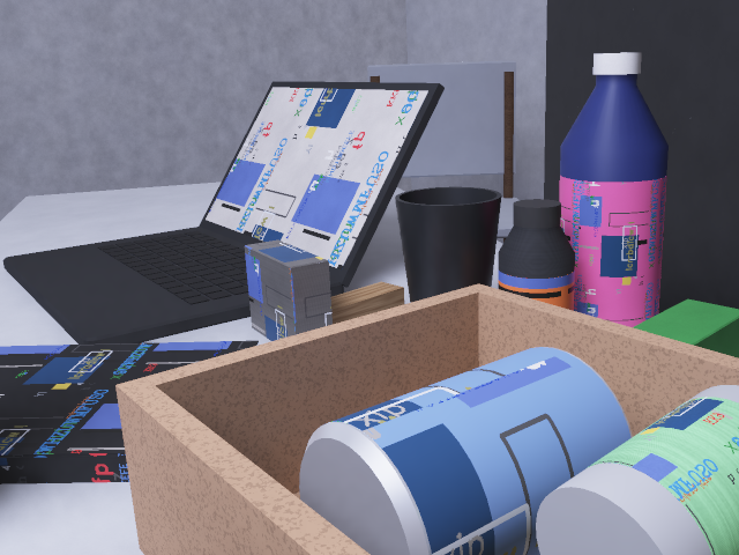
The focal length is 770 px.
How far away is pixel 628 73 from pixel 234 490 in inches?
14.79

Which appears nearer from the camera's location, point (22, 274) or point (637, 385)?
point (637, 385)

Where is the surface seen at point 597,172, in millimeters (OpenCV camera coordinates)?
(145, -66, 485)

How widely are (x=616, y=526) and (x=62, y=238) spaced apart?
2.873 feet

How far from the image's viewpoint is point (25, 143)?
95.79 inches

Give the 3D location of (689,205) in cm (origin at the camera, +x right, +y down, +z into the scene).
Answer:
(45.1, -10.1, 106.9)

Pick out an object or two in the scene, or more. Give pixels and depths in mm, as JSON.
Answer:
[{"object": "bottle", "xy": [616, 195], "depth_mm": 485}, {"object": "box", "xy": [286, 289], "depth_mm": 526}, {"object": "cup", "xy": [447, 238], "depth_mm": 512}]

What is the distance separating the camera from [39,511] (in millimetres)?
366

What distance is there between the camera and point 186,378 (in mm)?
318

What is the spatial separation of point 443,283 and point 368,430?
0.282 m

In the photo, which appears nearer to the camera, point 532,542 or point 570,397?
point 532,542

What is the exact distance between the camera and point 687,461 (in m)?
0.203

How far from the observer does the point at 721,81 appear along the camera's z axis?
0.979m

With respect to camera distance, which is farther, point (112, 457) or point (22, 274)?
point (22, 274)

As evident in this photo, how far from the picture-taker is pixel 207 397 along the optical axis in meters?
0.326

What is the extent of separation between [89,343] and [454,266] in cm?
26.5

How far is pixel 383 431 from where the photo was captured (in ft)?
0.822

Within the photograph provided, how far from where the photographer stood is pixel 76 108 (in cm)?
251.7
